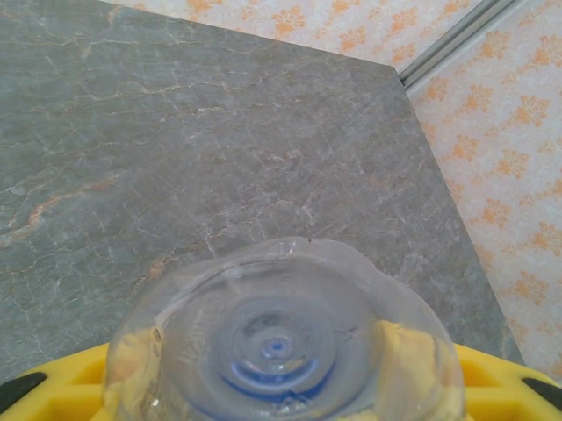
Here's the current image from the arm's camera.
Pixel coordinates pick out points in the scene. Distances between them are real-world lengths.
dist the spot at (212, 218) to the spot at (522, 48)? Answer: 607mm
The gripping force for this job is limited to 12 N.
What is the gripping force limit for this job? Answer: The gripping force limit is 12 N.
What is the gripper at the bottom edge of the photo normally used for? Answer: It is used for grasping and holding objects.
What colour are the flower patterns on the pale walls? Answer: Orange
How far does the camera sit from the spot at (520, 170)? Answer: 604mm
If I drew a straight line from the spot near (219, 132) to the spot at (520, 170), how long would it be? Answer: 531mm
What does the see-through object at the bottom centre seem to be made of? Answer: It seems to be made of clear plastic.
